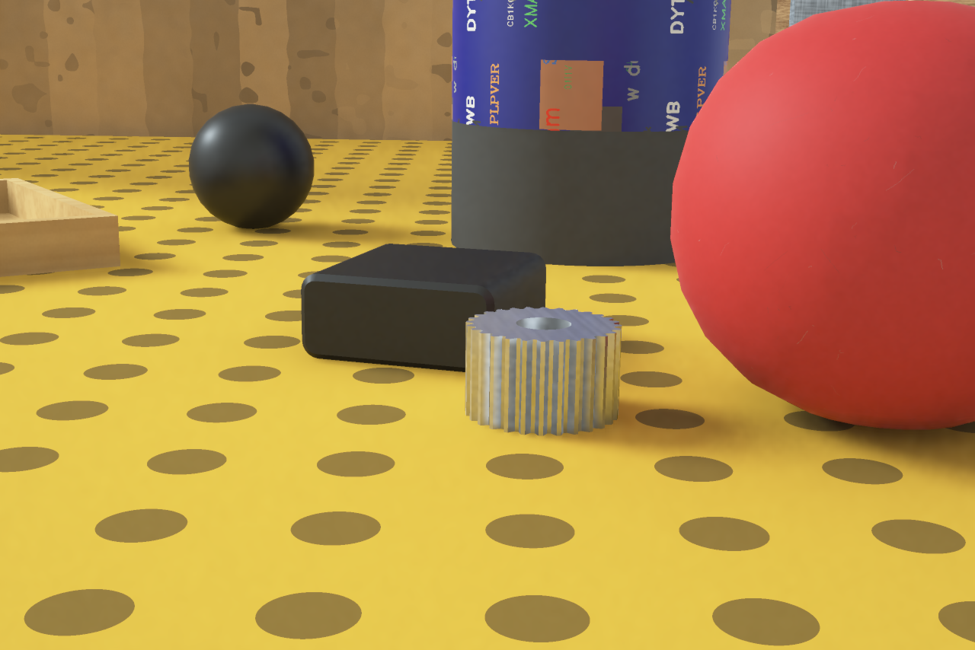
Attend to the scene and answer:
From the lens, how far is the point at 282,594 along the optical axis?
153mm

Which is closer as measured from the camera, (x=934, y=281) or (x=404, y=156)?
(x=934, y=281)

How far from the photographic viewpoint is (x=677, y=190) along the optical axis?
8.66 inches

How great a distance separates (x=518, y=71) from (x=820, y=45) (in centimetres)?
17.9

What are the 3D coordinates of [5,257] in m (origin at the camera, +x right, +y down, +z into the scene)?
(-0.133, -0.019, 0.347)

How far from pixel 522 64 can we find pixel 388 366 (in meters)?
0.14

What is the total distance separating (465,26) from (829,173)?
0.22 m

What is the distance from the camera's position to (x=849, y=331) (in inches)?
7.62

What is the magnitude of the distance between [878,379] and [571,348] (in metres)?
0.05

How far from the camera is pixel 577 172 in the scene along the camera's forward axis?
14.61 inches

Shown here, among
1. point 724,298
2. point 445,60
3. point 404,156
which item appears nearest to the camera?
point 724,298

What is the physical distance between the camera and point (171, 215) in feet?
1.54

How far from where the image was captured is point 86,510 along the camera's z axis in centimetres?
17.9

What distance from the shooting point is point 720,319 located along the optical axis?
212mm

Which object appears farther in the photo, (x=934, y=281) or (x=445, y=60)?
(x=445, y=60)

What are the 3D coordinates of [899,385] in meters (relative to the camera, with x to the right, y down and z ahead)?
(0.065, 0.009, 0.197)

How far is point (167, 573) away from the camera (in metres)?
0.16
